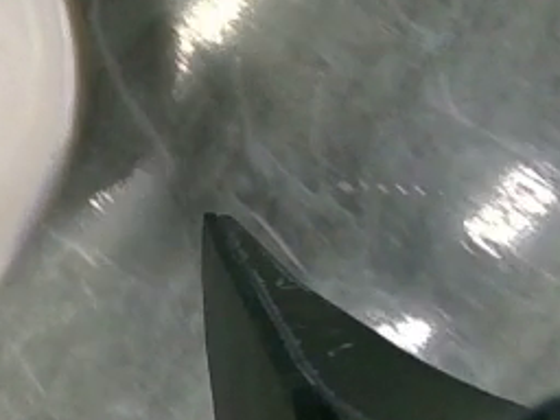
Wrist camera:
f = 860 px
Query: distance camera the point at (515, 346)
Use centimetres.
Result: 23.1 centimetres
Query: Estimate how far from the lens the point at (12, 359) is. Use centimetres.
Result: 23.7 centimetres
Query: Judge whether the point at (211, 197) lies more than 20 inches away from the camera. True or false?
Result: False
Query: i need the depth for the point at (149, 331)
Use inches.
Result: 9.2 inches
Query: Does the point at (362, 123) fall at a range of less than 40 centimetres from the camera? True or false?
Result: True
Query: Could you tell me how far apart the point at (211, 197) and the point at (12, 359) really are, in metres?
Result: 0.074 metres
